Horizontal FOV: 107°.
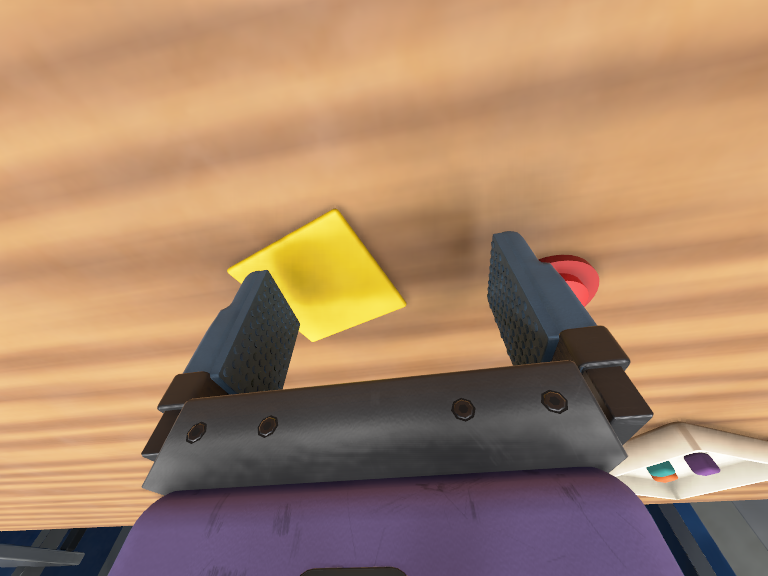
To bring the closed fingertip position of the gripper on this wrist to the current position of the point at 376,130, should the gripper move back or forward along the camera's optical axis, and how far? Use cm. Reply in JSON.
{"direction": "back", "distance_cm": 2.6}

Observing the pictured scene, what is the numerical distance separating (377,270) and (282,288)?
53mm

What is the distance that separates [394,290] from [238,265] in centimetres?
8.1

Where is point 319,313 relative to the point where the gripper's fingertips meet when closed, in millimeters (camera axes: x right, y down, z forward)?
(-37, 16, 35)

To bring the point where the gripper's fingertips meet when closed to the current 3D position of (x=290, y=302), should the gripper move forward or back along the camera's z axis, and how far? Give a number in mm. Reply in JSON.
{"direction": "forward", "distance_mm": 29}

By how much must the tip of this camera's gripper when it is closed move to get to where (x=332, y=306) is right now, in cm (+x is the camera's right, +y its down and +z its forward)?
(-2.9, 1.2, 3.1)

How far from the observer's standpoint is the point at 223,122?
0.103 meters

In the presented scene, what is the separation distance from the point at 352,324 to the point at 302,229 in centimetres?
6.8

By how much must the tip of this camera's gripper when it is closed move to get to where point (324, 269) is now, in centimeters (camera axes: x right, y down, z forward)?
(-3.0, -0.8, 1.3)

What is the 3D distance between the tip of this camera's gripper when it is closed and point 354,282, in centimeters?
2.4

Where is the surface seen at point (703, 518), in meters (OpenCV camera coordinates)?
(3.425, 2.471, 3.051)

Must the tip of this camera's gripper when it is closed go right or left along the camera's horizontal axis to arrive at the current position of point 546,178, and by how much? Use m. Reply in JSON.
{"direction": "right", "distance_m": 0.067}

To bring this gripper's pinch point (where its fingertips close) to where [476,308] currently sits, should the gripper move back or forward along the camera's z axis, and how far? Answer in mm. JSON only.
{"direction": "forward", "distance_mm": 39}

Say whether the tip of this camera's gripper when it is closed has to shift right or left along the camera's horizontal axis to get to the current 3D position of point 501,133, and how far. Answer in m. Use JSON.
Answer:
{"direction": "right", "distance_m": 0.044}

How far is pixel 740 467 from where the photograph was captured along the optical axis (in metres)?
0.344

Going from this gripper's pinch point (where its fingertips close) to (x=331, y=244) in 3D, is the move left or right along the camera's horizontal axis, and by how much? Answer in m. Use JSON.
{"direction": "left", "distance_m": 0.024}

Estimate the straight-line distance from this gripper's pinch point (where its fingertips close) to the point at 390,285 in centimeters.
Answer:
2.2

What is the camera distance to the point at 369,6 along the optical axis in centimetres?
8.3

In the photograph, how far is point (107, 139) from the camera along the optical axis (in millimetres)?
107

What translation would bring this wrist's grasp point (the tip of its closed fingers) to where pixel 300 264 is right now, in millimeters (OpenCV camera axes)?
(-41, -10, 11)
